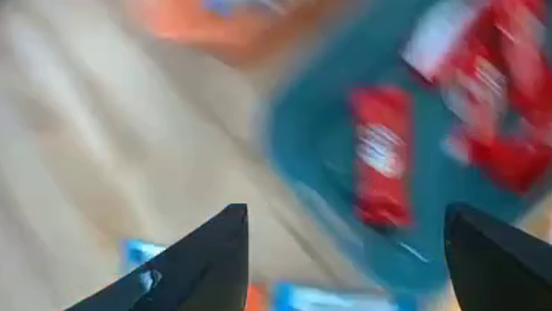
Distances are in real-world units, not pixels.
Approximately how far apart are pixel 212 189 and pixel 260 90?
83mm

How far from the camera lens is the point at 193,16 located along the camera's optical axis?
0.394 meters

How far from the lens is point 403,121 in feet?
0.972

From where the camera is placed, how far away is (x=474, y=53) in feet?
0.923

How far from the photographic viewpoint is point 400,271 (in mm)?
249

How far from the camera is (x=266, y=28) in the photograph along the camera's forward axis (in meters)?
0.336

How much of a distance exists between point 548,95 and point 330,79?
0.421 ft

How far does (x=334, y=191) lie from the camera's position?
30.1 cm

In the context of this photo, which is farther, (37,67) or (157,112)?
(37,67)

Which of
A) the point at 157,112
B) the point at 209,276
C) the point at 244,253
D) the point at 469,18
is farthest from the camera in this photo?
the point at 157,112

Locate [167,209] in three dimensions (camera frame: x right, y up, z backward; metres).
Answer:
(-0.083, -0.042, -0.375)

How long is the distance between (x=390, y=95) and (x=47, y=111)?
1.062 feet

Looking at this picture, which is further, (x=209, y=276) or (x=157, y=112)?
(x=157, y=112)

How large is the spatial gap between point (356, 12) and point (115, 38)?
0.853ft

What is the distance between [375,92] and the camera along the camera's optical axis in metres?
0.305

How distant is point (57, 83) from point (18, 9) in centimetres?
11.6

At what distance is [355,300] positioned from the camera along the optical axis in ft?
0.941

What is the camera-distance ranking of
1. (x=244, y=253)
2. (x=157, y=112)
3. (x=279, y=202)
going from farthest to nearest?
(x=157, y=112)
(x=279, y=202)
(x=244, y=253)

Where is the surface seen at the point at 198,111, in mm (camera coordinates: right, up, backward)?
(-61, 36, -383)

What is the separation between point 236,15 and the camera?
382mm

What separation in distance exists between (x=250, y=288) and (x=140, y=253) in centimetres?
9.9

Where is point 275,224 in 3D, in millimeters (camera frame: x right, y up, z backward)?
(0, -49, -335)
